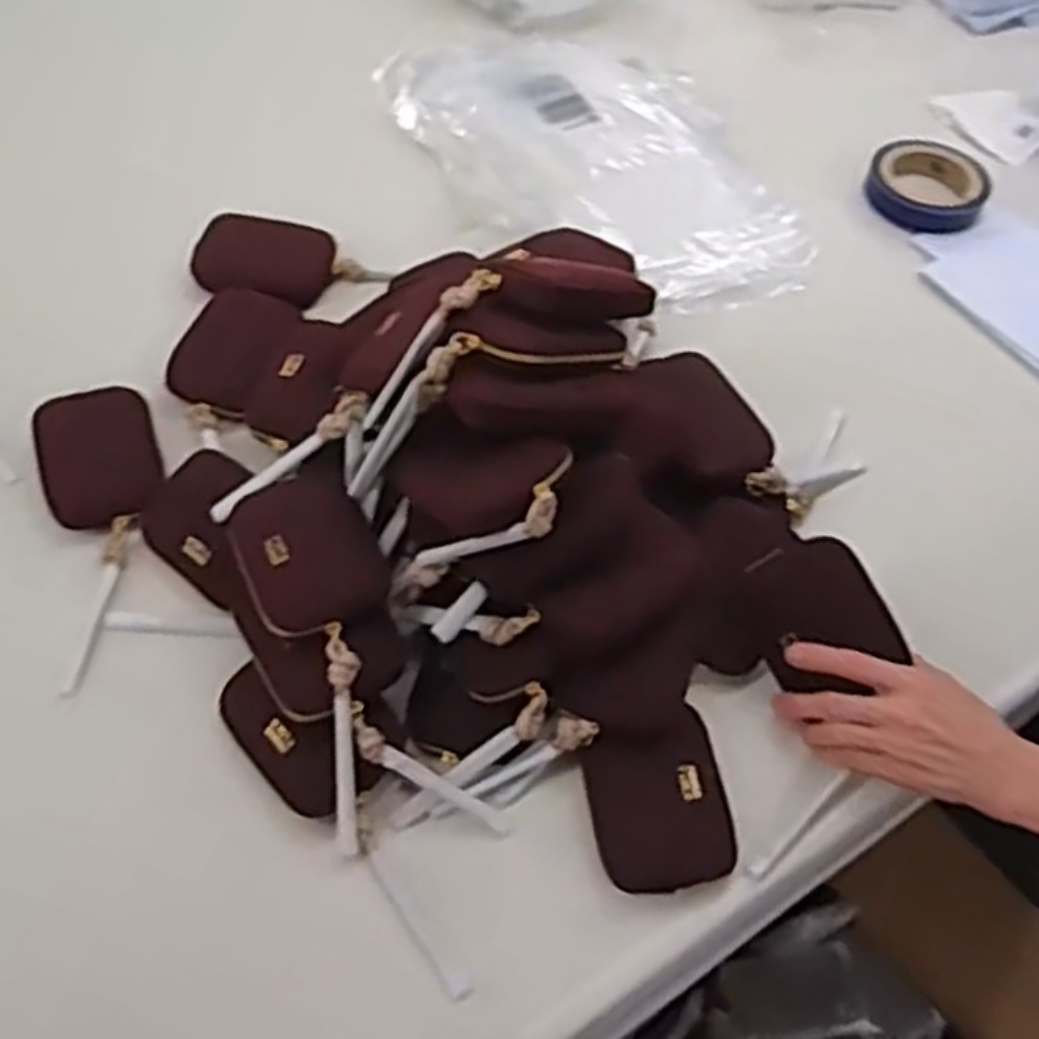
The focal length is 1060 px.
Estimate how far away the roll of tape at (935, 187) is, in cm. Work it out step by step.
Edges: (863, 187), (991, 187)
Actual span ≈ 12.4 cm
Span in pixels = 991 - 863 = 128 px
Distance = focal length × actual span / span in pixels = 1060 × 12.4 / 128 = 102.7 cm
